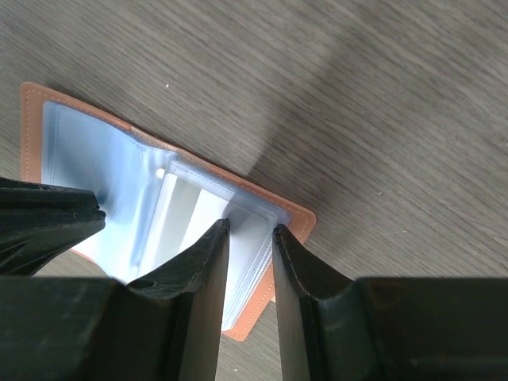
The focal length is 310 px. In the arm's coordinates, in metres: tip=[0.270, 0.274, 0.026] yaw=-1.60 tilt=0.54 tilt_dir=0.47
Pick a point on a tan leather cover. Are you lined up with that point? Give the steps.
Tan leather cover: pixel (36, 94)
Spot straight below the gripper: (252, 222)
Gap right in the image ≈ -0.114 m
Gap up in the image ≈ 0.058 m
Image right, in the arm's axes = (cos(yaw), sin(yaw)) = (cos(-1.60), sin(-1.60)) = (-0.029, -1.000)
Image up, in the arm's axes = (-sin(yaw), cos(yaw)) = (1.000, -0.029)
Move = gap right · image right + gap up · image up = -0.114 · (-0.029, -1.000) + 0.058 · (1.000, -0.029) = (0.061, 0.112) m
Target = tip + move = (0.270, 0.274) + (0.061, 0.112) = (0.331, 0.386) m
Length of the move = √(0.061² + 0.112²) = 0.128 m
Lined up (within 0.02 m)? 0.128 ≥ 0.02, so no
